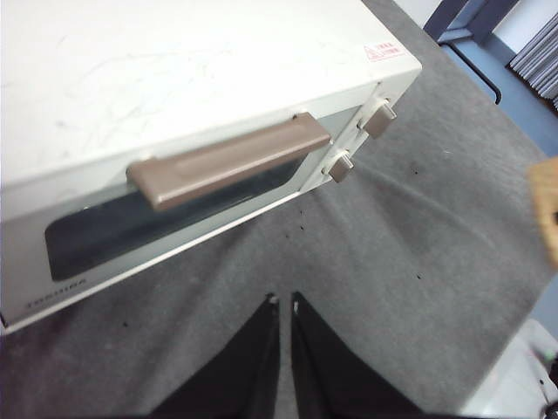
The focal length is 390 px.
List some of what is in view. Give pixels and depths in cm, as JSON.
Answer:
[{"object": "oven", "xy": [179, 84], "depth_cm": 22.6}]

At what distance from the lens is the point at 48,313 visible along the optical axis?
0.984ft

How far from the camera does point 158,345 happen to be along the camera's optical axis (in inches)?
13.51

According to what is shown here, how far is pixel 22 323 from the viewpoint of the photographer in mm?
287

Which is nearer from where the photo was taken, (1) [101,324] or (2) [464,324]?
(1) [101,324]

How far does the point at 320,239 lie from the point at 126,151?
311mm

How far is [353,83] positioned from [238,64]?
91mm

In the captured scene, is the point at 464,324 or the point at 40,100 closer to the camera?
the point at 40,100

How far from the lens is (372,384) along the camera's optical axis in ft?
0.240

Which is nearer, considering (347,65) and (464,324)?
(347,65)

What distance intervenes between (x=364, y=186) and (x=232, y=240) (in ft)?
0.728

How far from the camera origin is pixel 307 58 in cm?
28.9

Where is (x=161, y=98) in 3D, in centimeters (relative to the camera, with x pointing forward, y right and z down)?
(21.6, -6.7, -6.1)

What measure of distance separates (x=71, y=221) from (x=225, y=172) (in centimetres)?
8.6

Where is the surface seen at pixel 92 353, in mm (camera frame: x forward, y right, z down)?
(323, -156, 116)

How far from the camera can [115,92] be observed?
0.206 metres

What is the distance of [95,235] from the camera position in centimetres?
24.3

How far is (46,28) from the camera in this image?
8.33 inches
